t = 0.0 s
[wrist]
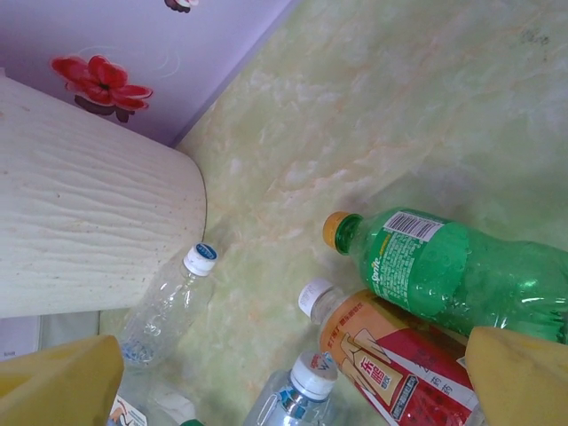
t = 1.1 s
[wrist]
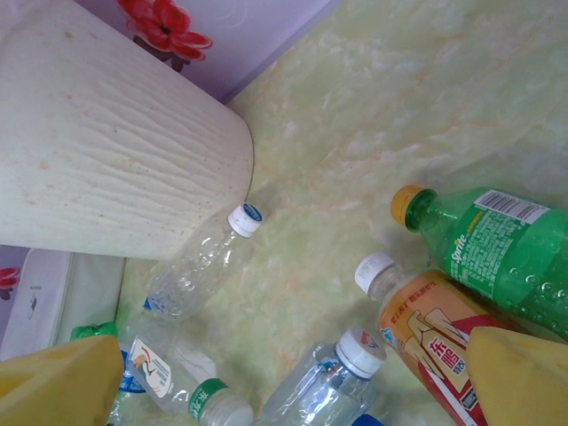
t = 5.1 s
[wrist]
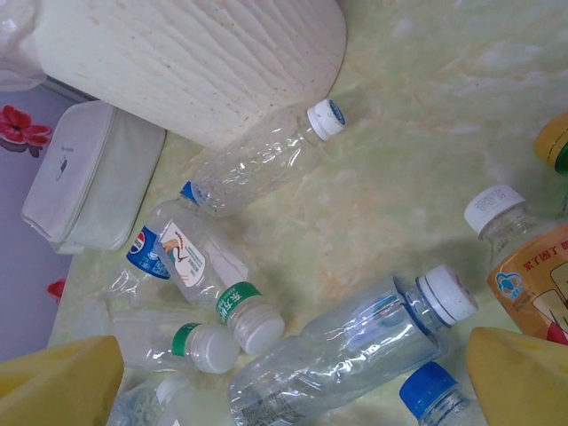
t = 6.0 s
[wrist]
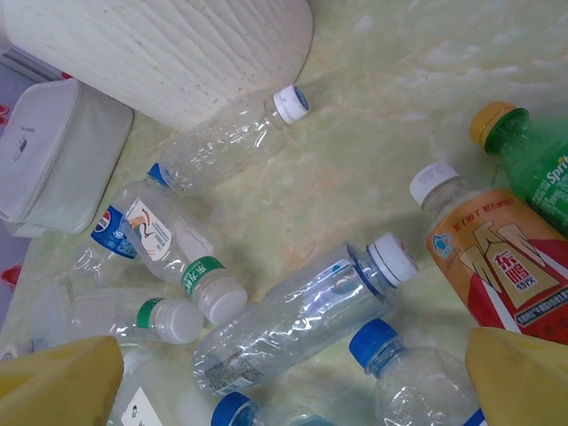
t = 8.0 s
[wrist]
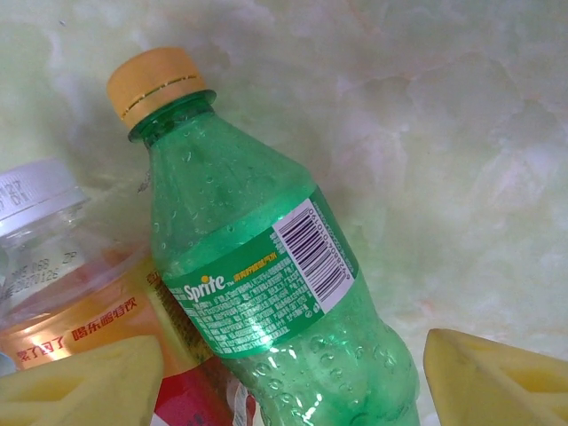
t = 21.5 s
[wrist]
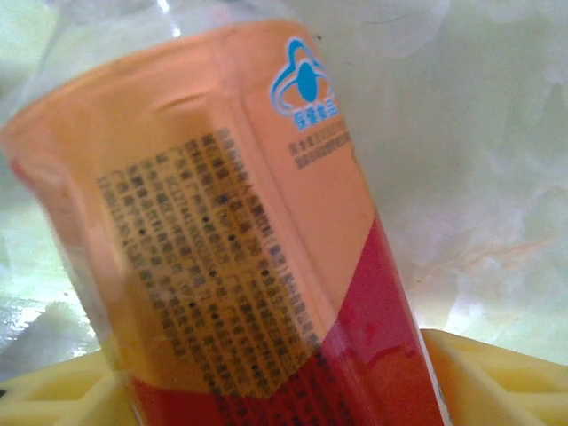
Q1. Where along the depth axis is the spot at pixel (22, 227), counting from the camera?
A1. 0.101 m

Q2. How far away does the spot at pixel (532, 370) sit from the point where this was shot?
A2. 0.067 m

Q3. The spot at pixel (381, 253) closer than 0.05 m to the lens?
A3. No

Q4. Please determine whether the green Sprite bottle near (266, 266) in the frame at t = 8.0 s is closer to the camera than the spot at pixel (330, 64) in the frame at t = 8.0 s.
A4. Yes

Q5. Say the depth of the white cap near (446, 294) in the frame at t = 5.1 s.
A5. 0.189 m

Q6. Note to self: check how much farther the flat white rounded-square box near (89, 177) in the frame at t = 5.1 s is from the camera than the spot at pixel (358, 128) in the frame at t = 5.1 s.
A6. 0.160 m

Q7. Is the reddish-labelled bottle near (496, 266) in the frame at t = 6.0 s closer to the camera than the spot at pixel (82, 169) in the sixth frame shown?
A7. No

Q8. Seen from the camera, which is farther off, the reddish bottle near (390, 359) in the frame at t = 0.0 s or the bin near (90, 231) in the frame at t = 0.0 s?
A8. The bin

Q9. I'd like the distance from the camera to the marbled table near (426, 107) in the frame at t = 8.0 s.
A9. 0.144 m

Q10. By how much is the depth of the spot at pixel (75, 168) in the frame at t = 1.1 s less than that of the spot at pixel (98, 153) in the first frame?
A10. 0.063 m

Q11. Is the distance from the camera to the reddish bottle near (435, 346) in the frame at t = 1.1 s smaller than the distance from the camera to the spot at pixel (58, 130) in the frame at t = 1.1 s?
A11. Yes

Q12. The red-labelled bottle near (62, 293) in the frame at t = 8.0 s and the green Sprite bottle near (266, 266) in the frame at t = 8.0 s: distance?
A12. 0.059 m

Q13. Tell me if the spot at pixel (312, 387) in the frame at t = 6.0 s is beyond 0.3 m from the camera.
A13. No

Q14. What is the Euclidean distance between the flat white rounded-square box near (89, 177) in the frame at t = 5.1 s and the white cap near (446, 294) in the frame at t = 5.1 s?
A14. 0.471 m

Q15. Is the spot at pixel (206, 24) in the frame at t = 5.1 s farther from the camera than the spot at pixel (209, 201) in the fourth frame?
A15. No

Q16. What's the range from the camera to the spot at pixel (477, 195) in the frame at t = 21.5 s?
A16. 0.103 m

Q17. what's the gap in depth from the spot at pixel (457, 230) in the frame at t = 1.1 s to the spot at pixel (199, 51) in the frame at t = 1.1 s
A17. 0.271 m

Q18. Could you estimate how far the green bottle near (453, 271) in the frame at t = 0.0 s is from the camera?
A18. 0.176 m

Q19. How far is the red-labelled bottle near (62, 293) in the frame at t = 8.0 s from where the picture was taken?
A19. 0.098 m

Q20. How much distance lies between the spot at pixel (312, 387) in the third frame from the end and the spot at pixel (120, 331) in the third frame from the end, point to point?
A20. 0.194 m

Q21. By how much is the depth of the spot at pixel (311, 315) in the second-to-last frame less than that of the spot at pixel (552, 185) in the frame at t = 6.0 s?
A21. 0.071 m

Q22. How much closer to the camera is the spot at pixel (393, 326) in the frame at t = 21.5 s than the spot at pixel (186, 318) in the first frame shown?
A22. 0.320 m

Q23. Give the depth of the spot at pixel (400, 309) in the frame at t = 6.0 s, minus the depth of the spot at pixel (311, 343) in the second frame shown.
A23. -0.062 m

